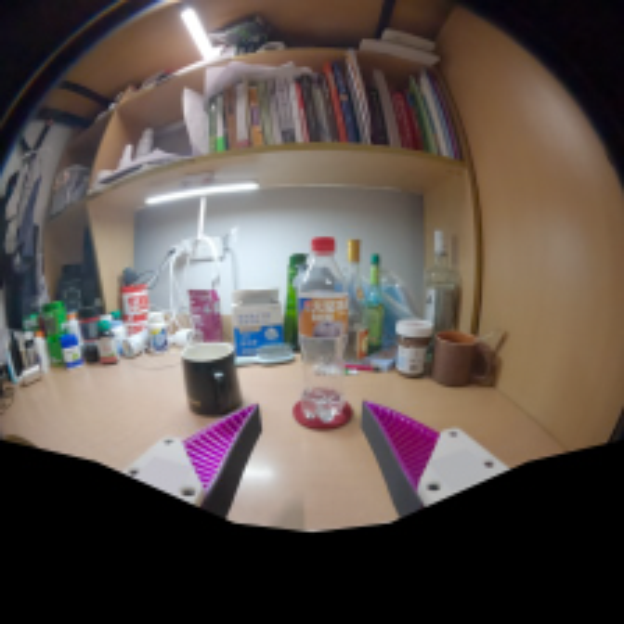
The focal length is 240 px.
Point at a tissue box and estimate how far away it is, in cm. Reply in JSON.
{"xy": [257, 316], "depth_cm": 59.3}
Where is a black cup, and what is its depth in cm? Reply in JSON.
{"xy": [210, 377], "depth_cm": 32.5}
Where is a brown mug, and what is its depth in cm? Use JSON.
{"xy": [461, 357], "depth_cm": 39.9}
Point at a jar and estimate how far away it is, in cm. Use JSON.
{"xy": [413, 335], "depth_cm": 45.7}
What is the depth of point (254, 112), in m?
0.406
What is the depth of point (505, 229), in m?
0.336
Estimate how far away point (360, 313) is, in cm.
53.1
